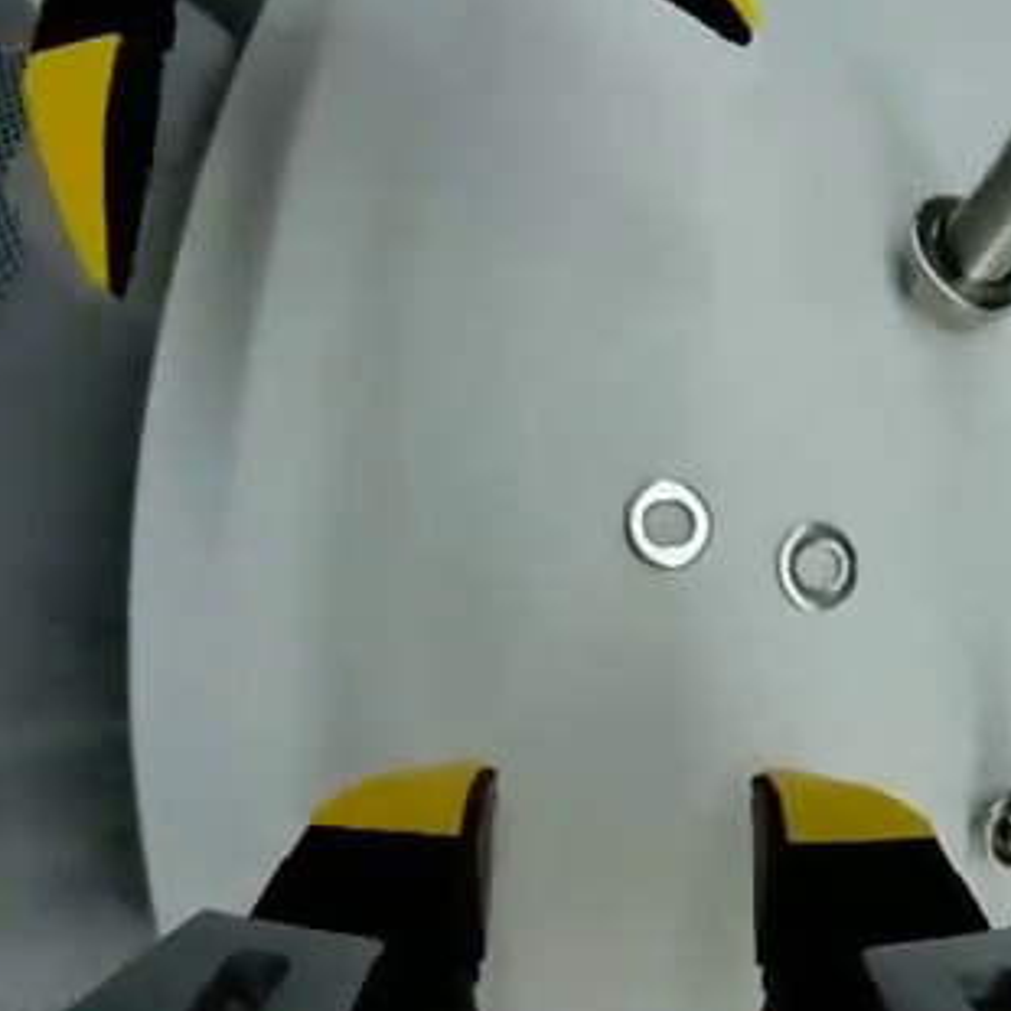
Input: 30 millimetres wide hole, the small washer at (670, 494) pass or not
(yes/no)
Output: yes
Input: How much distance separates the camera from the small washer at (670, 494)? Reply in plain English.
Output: The small washer at (670, 494) appears at a camera distance of 0.159 metres.
